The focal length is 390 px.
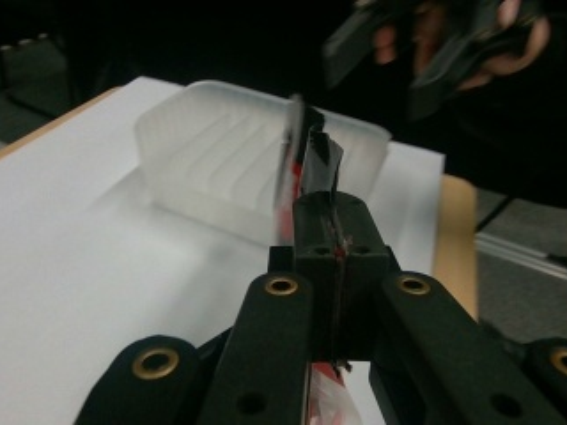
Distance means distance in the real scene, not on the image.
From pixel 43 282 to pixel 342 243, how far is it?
33.8cm

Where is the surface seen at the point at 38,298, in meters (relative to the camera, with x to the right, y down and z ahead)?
(-0.205, 0.072, 0.322)

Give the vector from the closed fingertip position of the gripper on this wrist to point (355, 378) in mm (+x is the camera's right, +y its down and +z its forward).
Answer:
(44, 121, 183)

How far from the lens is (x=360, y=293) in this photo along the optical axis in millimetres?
80

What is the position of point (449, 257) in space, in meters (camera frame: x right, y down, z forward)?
(0.184, 0.050, 0.423)

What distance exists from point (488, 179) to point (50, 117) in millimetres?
1808

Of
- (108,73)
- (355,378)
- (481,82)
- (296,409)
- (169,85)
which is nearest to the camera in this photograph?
(296,409)

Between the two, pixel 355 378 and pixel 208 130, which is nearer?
pixel 355 378

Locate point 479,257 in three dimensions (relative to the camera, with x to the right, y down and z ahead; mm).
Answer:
(656, 151, 1273)

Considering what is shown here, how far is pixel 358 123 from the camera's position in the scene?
40.6 centimetres

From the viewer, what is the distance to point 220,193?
0.360 metres

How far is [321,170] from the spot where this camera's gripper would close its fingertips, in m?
0.020

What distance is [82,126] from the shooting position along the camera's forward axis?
51.8cm

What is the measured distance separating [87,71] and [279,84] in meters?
0.840

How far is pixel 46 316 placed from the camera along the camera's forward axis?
31.1 centimetres

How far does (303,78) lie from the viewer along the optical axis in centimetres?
108.5

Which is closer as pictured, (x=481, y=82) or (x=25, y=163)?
(x=481, y=82)

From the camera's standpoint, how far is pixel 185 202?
1.275ft

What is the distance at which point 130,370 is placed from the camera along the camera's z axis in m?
0.055

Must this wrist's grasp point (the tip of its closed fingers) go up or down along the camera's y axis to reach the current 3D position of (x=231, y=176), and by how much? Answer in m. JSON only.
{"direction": "up", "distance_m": 0.042}

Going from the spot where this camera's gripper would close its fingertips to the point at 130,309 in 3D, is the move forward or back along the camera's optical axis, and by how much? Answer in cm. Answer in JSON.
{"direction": "forward", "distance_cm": 21.0}

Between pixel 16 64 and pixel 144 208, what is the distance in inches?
88.42

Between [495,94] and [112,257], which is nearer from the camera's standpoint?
[495,94]

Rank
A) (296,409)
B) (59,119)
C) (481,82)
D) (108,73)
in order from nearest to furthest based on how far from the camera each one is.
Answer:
(296,409), (481,82), (59,119), (108,73)

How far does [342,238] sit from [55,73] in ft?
7.913

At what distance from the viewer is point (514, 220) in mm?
1417

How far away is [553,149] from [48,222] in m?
0.468
